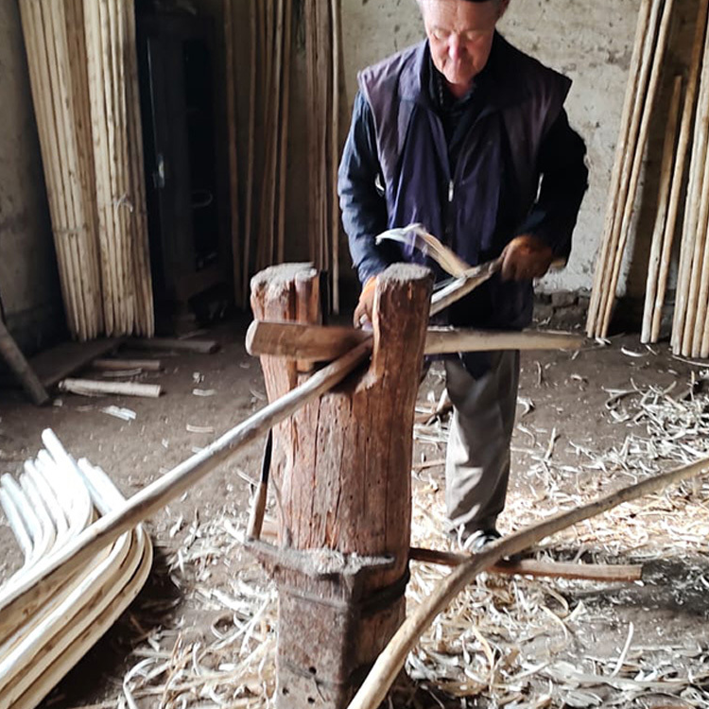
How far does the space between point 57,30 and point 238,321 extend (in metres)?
1.96

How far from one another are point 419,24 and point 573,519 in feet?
13.2

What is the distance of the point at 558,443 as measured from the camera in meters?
4.14

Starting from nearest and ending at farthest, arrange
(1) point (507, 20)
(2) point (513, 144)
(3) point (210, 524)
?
(2) point (513, 144) < (3) point (210, 524) < (1) point (507, 20)

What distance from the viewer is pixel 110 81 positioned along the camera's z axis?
507 cm

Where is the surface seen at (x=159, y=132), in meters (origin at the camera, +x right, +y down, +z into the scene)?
(-1.10, -1.24, 5.33)

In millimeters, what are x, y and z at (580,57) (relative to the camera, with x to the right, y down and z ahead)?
(1282, -1682, 5457)

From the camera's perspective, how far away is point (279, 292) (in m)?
1.86

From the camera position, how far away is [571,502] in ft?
11.6

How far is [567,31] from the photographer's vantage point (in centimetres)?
545

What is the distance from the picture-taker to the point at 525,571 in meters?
2.61

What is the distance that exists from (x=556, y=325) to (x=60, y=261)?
296 cm

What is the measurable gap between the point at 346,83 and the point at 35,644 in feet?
14.2

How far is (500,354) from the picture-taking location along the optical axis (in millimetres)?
2761

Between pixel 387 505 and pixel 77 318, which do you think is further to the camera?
pixel 77 318

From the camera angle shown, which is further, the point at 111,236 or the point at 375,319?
the point at 111,236

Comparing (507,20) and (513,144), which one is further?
(507,20)

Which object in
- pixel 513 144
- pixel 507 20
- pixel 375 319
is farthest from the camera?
pixel 507 20

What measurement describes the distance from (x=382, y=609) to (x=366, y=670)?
155 mm

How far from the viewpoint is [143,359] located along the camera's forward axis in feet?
17.0

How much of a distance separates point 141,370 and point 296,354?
346 centimetres

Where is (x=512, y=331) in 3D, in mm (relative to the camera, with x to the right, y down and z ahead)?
(409, -58, 2446)

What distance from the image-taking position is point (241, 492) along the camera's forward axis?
3.63 meters
